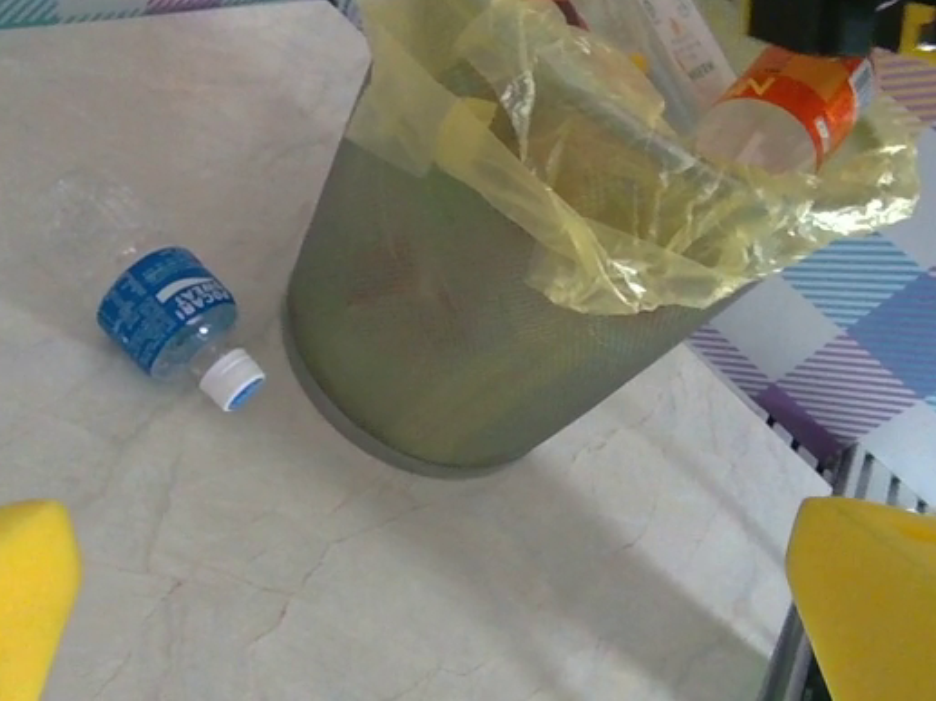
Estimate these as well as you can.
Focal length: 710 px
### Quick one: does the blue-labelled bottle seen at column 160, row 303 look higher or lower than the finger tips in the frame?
In the frame, the blue-labelled bottle seen at column 160, row 303 appears higher than the finger tips.

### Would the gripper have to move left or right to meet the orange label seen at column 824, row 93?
To reach the orange label seen at column 824, row 93, the hand has to go right.

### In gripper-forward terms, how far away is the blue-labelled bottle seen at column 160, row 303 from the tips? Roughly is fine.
Projected onto the approach axis, the distance from the fingertips to the blue-labelled bottle seen at column 160, row 303 comes to 26 centimeters.

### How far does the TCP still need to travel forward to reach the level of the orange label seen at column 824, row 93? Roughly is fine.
Along the tool axis, the orange label seen at column 824, row 93 sits beyond the tool tip by 25 centimeters.

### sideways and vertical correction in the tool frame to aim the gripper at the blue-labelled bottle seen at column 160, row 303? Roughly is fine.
In the end effector's frame, pointing the fingers straight at the blue-labelled bottle seen at column 160, row 303 calls for a shift of 14 centimeters left and 11 centimeters down.

